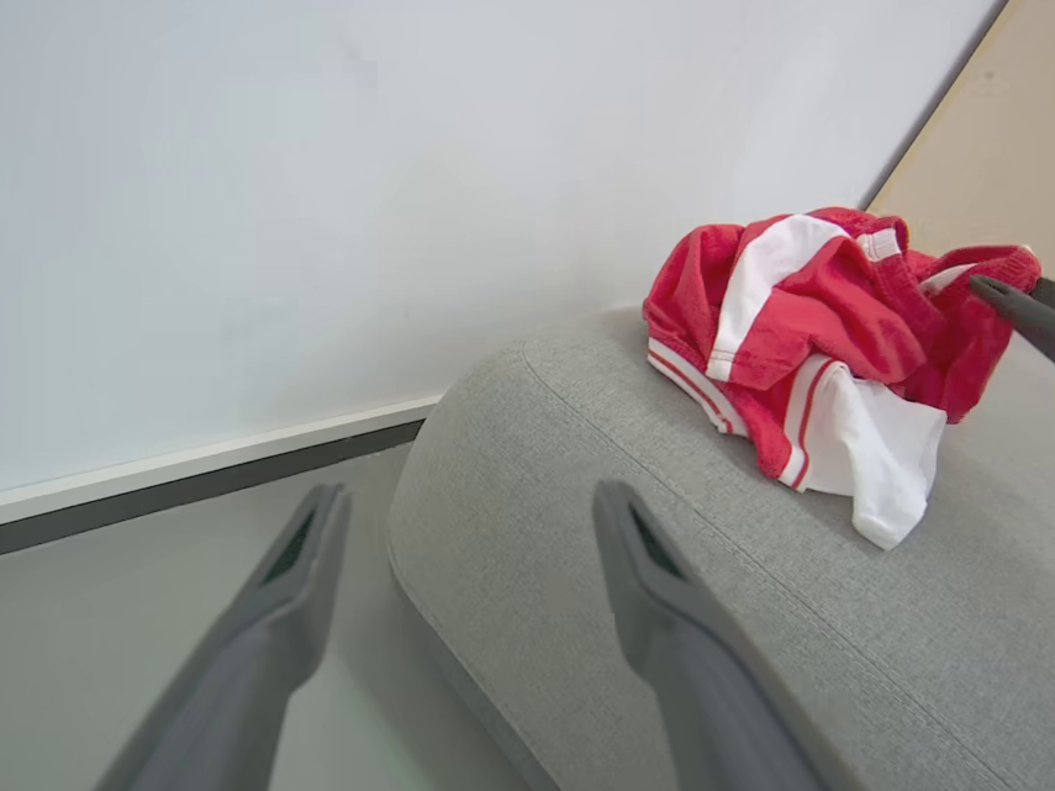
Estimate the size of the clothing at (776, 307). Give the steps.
Physical span ≈ 23.2 cm
Endpoints: (672, 255), (971, 406)
Span in pixels = √((971 - 672)² + (406 - 255)²) = 335 px
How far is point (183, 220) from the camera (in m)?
0.453
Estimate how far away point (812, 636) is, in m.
0.309
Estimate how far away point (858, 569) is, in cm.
32.4
